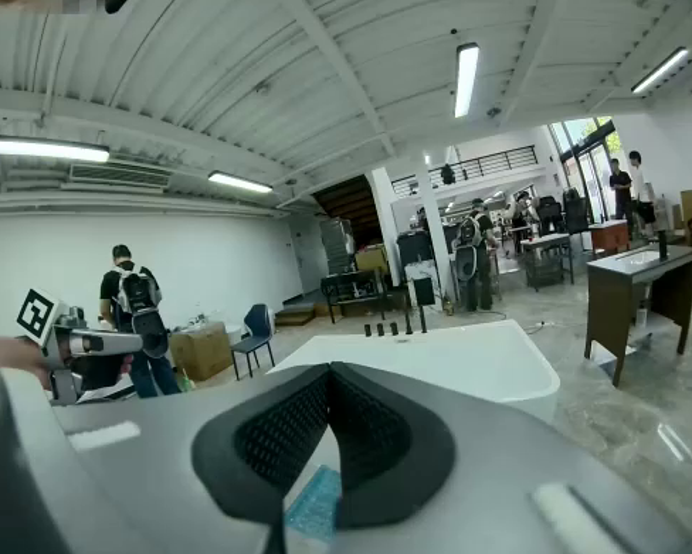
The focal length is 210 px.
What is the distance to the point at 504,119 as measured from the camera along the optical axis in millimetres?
2490

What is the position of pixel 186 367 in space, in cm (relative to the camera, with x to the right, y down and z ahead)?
(-217.1, 130.1, 242.8)

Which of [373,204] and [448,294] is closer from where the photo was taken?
[448,294]

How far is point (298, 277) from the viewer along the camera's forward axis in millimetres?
5891

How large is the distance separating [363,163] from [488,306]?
10.216 ft

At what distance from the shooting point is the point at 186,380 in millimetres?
2075

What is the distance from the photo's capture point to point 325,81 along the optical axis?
160.9cm

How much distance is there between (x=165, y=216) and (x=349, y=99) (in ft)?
11.069

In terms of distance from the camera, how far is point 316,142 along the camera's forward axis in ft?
9.114

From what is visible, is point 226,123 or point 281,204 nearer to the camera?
point 226,123

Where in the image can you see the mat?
(311, 503)

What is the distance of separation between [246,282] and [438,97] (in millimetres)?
4676

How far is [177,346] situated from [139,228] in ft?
6.327

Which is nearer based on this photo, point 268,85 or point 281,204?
point 268,85

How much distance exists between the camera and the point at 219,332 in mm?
2690

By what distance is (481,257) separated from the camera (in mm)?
2682

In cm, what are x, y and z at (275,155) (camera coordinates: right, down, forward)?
(-104.8, -184.2, 284.4)

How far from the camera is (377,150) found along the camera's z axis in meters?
3.467
